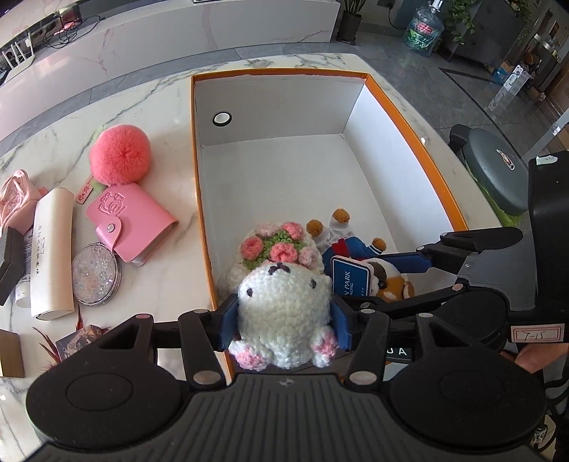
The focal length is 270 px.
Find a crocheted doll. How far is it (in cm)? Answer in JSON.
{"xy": [285, 331], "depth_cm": 11.4}
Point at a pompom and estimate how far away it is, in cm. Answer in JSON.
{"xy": [119, 156], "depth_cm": 24.6}
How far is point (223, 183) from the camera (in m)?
0.312
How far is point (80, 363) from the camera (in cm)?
5.2
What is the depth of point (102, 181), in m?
0.256
